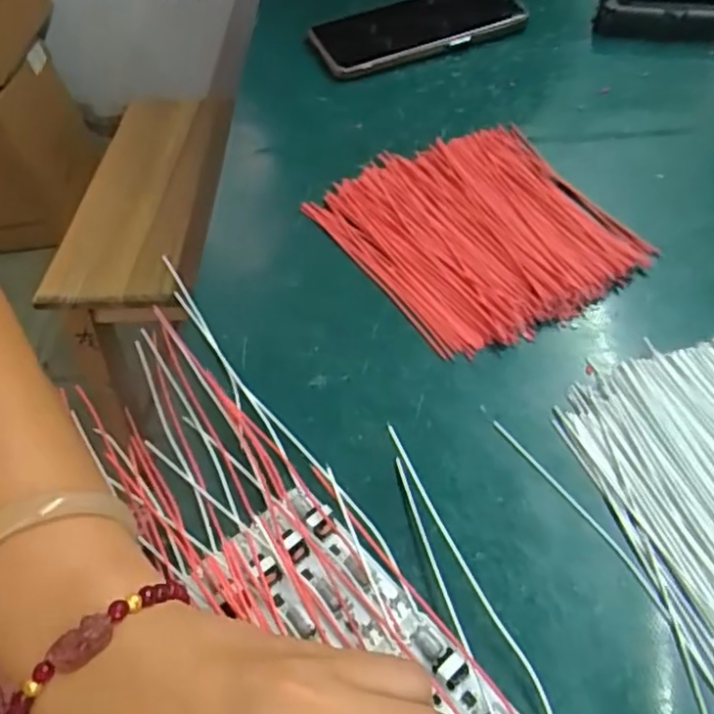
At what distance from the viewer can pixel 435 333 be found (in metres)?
0.342

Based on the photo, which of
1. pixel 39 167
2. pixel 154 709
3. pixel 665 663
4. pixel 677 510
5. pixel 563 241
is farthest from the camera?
pixel 39 167

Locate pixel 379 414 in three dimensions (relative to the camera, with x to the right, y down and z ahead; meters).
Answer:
(0.011, 0.027, 0.315)

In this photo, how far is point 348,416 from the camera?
31.5 centimetres

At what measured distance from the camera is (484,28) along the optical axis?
0.501 meters

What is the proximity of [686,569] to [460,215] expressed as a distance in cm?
21.6

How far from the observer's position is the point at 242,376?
13.07 inches

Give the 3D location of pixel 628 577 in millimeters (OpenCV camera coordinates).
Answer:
(108, 87, 260)

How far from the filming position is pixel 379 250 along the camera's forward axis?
37.8cm

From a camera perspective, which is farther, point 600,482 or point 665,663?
point 600,482

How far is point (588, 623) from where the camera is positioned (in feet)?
0.830

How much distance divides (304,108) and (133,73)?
1.239 meters

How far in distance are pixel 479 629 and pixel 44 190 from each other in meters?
1.424

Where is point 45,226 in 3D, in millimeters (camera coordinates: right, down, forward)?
(-670, -281, 1412)

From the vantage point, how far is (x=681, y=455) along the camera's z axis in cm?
28.5

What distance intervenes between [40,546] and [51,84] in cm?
146.0

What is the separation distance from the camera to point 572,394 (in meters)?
0.312

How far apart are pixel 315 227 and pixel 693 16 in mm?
321

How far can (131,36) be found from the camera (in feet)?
4.694

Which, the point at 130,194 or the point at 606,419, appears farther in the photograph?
the point at 130,194

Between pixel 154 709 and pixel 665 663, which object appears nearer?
pixel 154 709

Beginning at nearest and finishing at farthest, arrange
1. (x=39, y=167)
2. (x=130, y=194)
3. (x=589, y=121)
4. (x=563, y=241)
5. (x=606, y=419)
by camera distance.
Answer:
(x=606, y=419) → (x=563, y=241) → (x=589, y=121) → (x=130, y=194) → (x=39, y=167)
